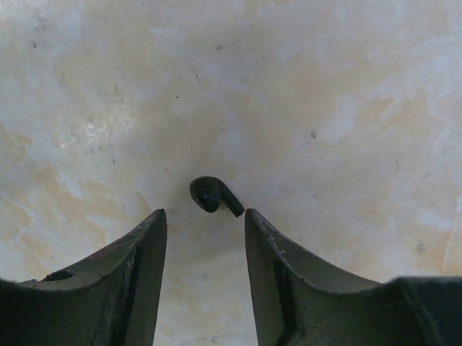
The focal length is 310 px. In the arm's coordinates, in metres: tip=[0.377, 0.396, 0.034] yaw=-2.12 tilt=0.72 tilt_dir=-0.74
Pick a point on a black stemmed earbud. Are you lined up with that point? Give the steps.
Black stemmed earbud: pixel (216, 194)
Spot straight below the gripper: (202, 212)
Offset right in the image ≈ 0.007 m
Offset up in the image ≈ 0.010 m
Image right, in the arm's axes = (cos(yaw), sin(yaw)) = (cos(-2.12), sin(-2.12)) = (-0.522, -0.853)
Image up, in the arm's axes = (-sin(yaw), cos(yaw)) = (0.853, -0.522)
Move = offset right × image right + offset up × image up = 0.007 × (-0.522, -0.853) + 0.010 × (0.853, -0.522) = (0.005, -0.011) m
Target = tip + move = (0.377, 0.396) + (0.005, -0.011) = (0.382, 0.385) m
Length of the move = √(0.005² + (-0.011)²) = 0.012 m
Lined up (within 0.02 m)? 0.012 < 0.02, so yes
